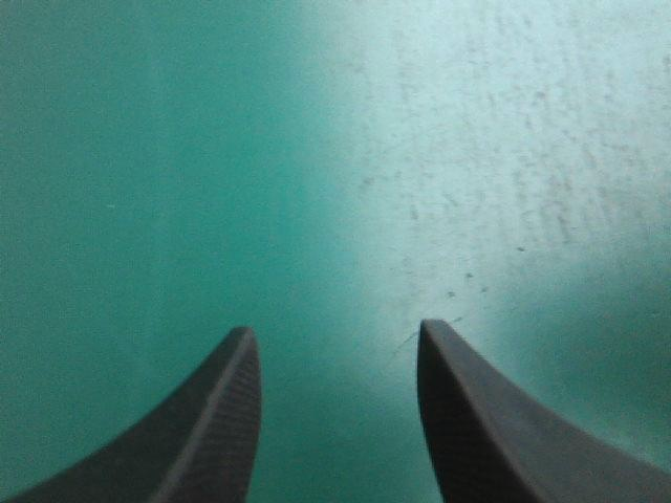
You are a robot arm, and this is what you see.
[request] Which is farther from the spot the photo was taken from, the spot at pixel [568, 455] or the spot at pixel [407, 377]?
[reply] spot at pixel [407, 377]
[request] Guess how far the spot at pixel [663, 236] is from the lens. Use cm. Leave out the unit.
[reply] 27.2
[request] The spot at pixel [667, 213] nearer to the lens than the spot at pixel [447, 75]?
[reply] yes
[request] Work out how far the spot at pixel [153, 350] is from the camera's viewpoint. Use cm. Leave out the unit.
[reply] 28.7
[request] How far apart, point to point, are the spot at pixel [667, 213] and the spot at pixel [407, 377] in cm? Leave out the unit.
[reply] 16.2
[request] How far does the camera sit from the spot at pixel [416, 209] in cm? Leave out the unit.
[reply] 29.7
